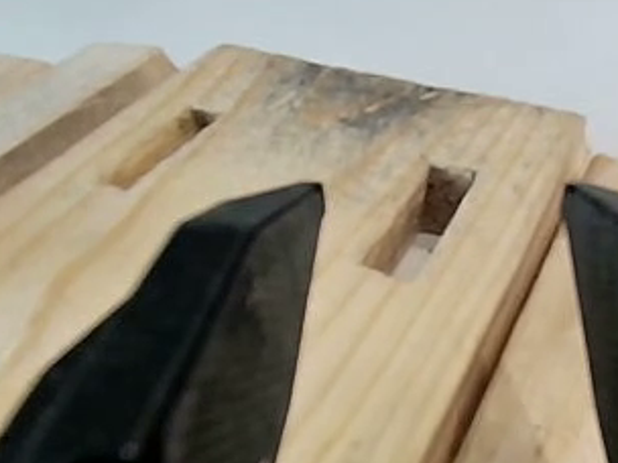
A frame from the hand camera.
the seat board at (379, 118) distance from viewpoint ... 17.0 centimetres.
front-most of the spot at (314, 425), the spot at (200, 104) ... The spot at (314, 425).
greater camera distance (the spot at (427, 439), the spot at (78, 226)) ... The spot at (78, 226).
